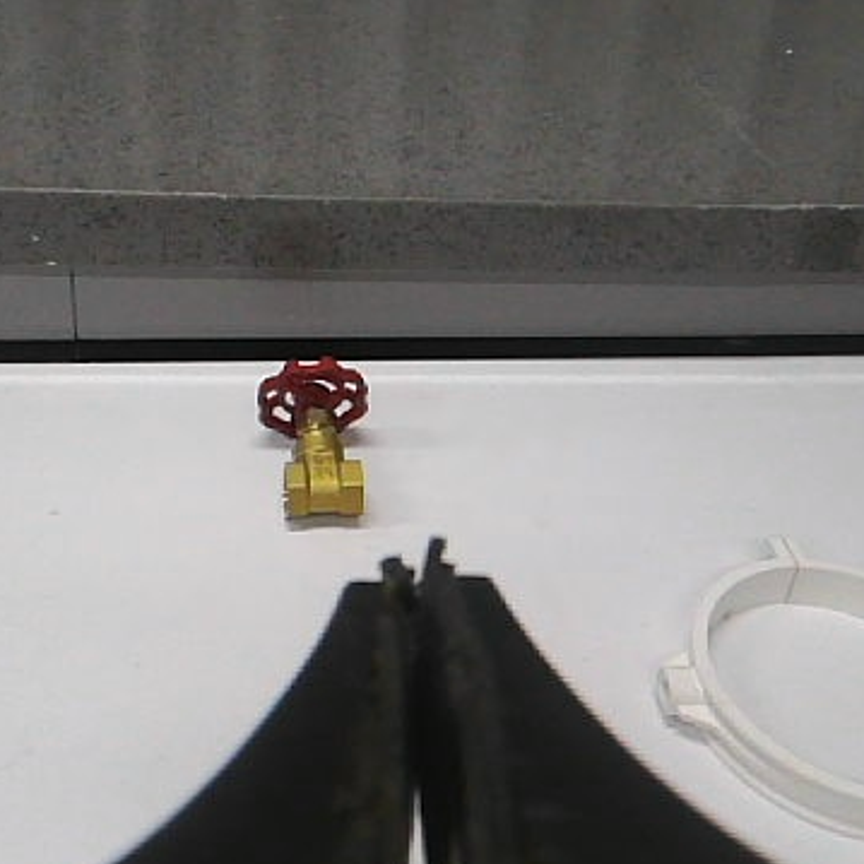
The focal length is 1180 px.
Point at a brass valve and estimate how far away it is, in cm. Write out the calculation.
Position in the image: (326, 484)
Edges: (290, 463), (362, 463)
Apparent span = 362 - 290 = 72 px
Real span ~ 3.2 cm
Depth = focal length * real span / apparent span = 1180 * 3.2 / 72 = 52.4 cm
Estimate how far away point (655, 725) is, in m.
0.440
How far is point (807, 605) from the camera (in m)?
0.501
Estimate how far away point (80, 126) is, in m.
0.614
